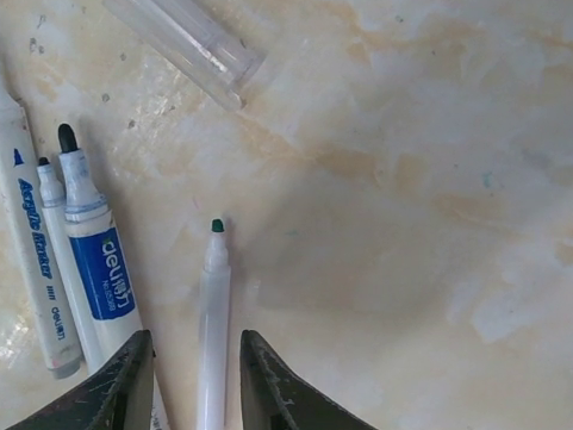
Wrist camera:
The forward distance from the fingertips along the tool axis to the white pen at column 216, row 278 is 0.019m.
